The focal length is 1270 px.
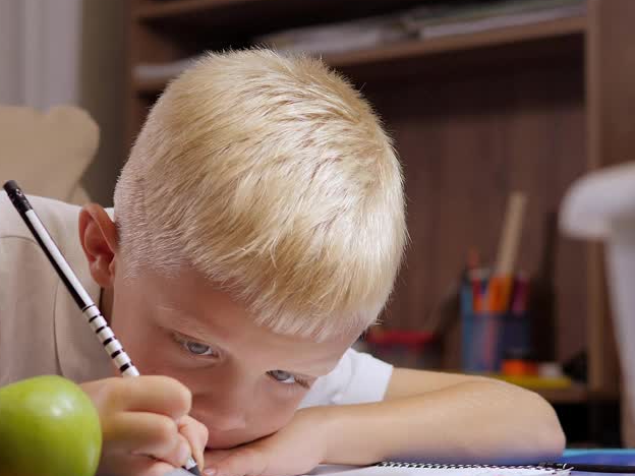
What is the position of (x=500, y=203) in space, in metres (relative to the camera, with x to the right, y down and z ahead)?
(0.38, -0.07, 2.67)

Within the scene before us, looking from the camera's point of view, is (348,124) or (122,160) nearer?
(348,124)

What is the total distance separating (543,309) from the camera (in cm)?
257

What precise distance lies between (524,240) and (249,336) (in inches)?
68.0

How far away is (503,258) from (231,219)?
1573 mm

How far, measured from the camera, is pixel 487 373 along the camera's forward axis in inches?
96.8

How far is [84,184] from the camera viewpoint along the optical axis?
2737 millimetres

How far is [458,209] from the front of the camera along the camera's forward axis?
272 centimetres

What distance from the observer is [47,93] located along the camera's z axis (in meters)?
2.67

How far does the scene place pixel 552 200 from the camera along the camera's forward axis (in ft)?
8.53

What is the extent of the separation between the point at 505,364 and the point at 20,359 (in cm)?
133

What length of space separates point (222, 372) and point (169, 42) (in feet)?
6.35

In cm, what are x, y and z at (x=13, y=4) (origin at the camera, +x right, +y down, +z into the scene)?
(-65, -50, 266)

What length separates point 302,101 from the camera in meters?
1.12

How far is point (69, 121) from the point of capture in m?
1.78

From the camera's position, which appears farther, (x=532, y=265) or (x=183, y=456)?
(x=532, y=265)

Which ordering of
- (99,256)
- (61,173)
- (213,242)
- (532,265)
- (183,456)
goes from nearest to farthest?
(183,456)
(213,242)
(99,256)
(61,173)
(532,265)

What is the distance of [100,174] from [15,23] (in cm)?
38

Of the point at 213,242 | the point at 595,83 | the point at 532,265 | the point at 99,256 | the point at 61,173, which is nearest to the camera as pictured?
the point at 213,242

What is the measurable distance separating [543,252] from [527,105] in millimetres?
307

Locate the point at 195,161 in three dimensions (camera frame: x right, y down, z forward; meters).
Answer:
(-0.10, -0.06, 1.06)

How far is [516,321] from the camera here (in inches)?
98.0
